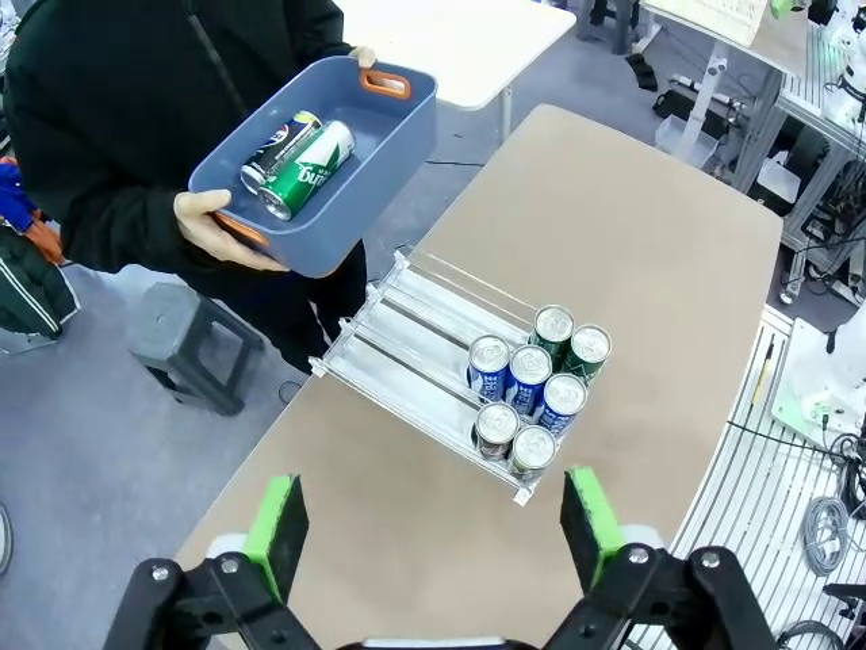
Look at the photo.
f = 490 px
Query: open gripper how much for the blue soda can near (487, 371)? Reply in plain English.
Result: Somewhere near 48 mm.
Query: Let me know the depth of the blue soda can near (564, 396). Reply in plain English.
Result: Roughly 556 mm from the viewpoint.
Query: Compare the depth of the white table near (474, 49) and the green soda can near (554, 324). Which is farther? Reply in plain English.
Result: The white table, I'd say.
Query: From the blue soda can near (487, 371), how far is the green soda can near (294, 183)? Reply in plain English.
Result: 316 mm
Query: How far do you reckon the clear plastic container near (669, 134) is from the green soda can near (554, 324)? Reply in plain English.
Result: approx 2008 mm
